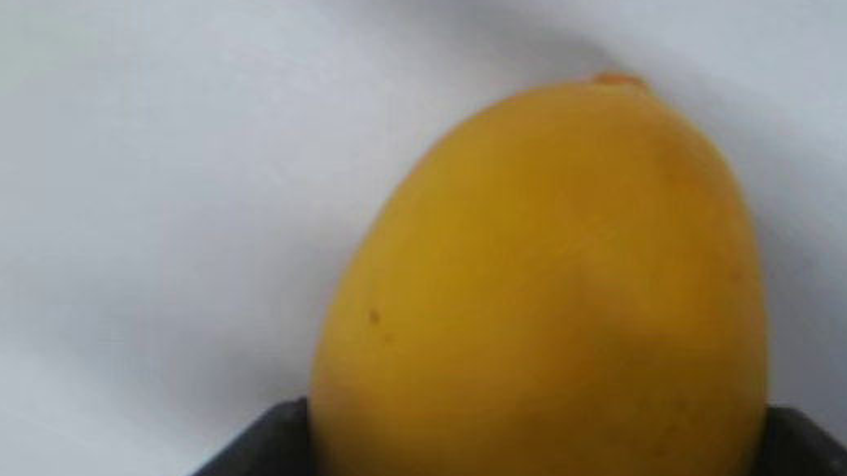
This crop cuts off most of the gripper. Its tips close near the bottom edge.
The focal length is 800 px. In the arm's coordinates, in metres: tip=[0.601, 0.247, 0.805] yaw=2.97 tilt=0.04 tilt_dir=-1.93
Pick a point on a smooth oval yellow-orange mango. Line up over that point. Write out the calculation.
Smooth oval yellow-orange mango: pixel (549, 377)
Where the gripper would land: (531, 461)
Gap right in the picture ≈ 0.002 m
Gap up in the picture ≈ 0.026 m
Picture right, in the arm's axes = (cos(yaw), sin(yaw)) = (cos(2.97), sin(2.97)) = (-0.985, 0.171)
Picture up, in the arm's axes = (-sin(yaw), cos(yaw)) = (-0.171, -0.985)
Move = gap right · picture right + gap up · picture up = 0.002 · (-0.985, 0.171) + 0.026 · (-0.171, -0.985) = (-0.006, -0.025) m
New position = tip + move = (0.601, 0.247) + (-0.006, -0.025) = (0.595, 0.222) m
Distance to move = √((-0.006)² + (-0.025)²) = 0.026 m
Lined up already (within 0.02 m)? 0.026 ≥ 0.02, so no
